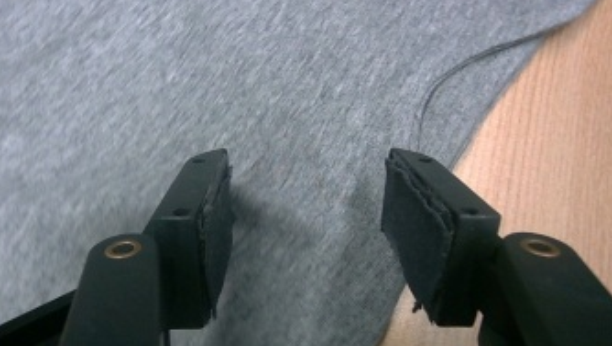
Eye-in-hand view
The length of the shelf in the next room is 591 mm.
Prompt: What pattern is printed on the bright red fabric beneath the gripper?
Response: The fabric is grey rather than red, and no printed pattern is visible on it.

Prompt: Find how much deeper pixel (409, 11) is than pixel (382, 326) in this image. (in centimeters) No need to be exact.
Response: Around 4 centimetres deeper.

Prompt: I need to know: is pixel (532, 132) over 20 centimetres from the camera?
Response: Nope.

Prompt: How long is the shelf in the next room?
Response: 591 mm

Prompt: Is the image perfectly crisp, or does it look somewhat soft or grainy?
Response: It looks somewhat soft and grainy, with limited fine detail.

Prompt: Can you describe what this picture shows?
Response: Two dark gripper fingers are held open above a soft-looking material that lies on a wood-grained surface.

Prompt: What's the z-distance of the cloth at (167, 79) from the camera in centimeters? No need to be exact.
Response: Its depth is about 12 centimetres.

